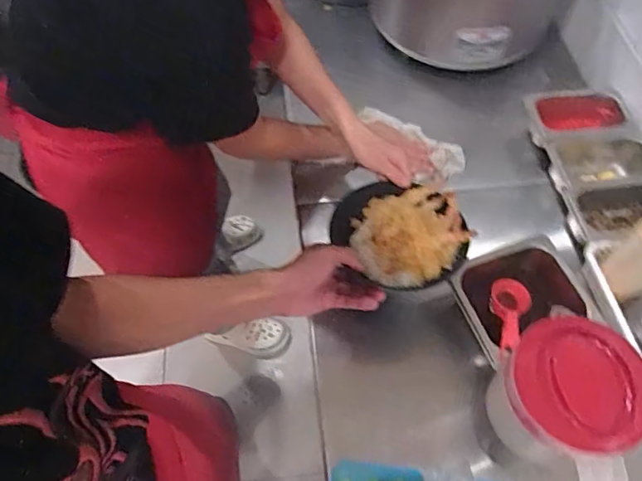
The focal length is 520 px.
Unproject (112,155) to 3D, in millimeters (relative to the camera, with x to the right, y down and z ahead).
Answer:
(-316, -129, 788)

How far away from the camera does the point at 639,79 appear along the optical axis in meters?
0.938

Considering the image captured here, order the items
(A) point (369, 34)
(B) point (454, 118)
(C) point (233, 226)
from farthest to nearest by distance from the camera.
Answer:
1. (C) point (233, 226)
2. (A) point (369, 34)
3. (B) point (454, 118)

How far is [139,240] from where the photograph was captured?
2.789ft

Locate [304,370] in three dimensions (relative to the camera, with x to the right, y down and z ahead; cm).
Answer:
(-5.1, 40.7, 163.3)

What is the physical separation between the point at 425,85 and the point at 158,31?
1.569 m

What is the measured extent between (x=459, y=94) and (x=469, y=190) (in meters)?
0.225

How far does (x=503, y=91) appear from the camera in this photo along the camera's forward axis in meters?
1.054

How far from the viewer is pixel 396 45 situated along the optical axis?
3.620ft

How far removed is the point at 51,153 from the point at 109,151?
0.260 feet

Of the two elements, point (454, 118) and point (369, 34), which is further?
point (369, 34)

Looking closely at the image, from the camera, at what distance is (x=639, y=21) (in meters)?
0.919

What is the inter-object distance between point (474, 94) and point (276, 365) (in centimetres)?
100.9

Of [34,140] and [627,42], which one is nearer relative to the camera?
[34,140]

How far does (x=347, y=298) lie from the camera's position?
0.680 meters

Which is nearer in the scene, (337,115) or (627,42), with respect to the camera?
(337,115)

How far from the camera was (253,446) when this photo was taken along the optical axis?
59.73 inches

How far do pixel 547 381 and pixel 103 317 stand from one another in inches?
18.10

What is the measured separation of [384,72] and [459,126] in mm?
215

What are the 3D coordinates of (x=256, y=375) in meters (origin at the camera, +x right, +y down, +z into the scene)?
(-0.200, 0.420, 1.621)

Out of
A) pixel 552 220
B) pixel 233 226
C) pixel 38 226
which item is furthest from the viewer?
pixel 233 226

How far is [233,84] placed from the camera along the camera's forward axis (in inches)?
87.59

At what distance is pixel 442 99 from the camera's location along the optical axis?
1101mm
